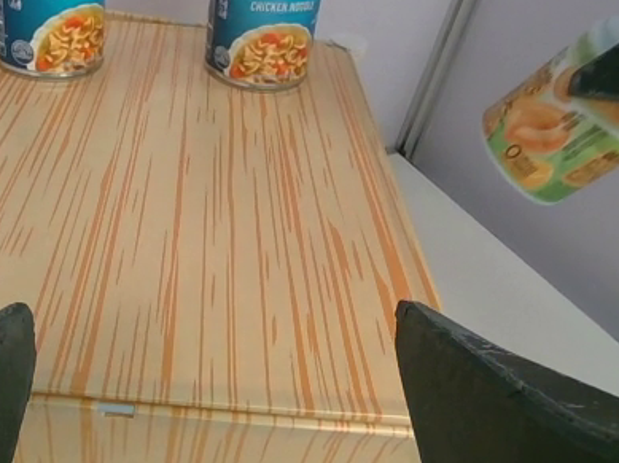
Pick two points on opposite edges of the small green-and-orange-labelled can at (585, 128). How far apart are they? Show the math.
Actual size ≈ 7.0 cm
Opposite edges: (538, 68), (616, 167)
Apparent size = √((616 - 538)² + (167 - 68)²) = 126 px
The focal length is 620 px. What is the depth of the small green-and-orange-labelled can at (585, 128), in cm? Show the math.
Distance = focal length × actual size / apparent size = 620 × 7.0 / 126 = 34.4 cm
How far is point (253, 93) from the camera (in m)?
0.477
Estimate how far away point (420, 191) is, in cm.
96.9
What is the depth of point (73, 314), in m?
0.277
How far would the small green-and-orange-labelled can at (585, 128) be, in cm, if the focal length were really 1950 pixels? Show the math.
Distance = focal length × actual size / apparent size = 1950 × 7.0 / 126 = 108.3 cm
